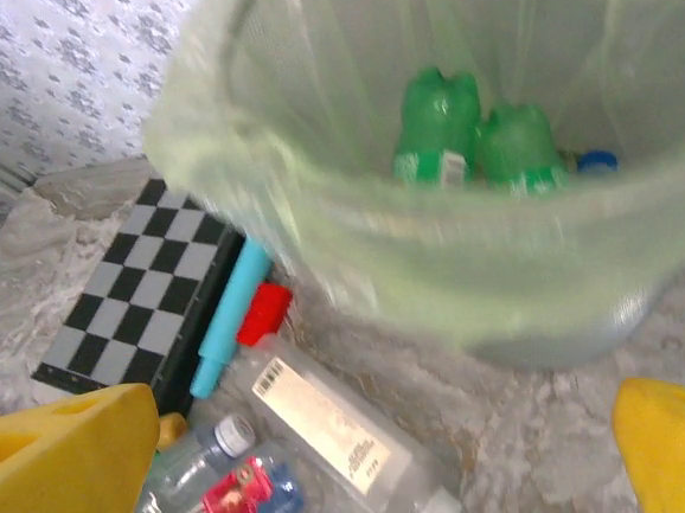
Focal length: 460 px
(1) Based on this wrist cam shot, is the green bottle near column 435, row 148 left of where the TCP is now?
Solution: no
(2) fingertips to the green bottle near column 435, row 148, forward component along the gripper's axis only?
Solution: 0.254 meters
